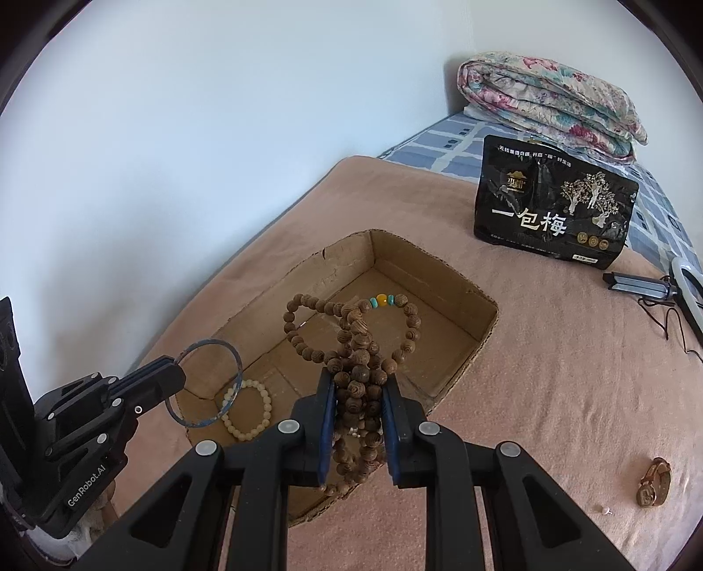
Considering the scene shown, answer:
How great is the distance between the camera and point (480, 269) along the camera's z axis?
0.312 meters

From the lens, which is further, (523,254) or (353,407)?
(523,254)

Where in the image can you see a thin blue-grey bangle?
(206, 384)

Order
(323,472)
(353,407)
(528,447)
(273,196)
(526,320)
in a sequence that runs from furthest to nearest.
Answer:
1. (273,196)
2. (526,320)
3. (528,447)
4. (353,407)
5. (323,472)

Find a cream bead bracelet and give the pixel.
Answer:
[248, 410]

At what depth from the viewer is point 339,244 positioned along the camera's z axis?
277 millimetres

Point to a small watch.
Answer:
(652,481)

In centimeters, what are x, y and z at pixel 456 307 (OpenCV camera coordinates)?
(10.1, 0.2, 25.2)

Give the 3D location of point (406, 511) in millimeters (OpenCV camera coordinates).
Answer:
(43, 169, 172)

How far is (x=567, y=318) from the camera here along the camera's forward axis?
0.249m

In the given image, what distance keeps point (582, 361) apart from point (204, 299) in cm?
48.8

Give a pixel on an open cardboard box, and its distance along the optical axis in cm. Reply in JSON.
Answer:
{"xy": [435, 268], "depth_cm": 24.6}

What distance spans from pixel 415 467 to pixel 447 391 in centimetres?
11.4

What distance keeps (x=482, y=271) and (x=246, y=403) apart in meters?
0.309

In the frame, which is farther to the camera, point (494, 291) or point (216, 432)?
point (494, 291)

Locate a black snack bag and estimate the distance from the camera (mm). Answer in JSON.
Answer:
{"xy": [554, 206], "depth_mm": 260}

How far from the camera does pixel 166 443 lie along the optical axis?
8.99 inches

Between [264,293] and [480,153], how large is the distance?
62.8 cm

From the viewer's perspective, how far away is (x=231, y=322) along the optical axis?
0.236 meters

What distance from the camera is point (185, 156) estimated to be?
0.878 ft

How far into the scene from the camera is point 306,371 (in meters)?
0.258

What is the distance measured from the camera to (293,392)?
9.64 inches
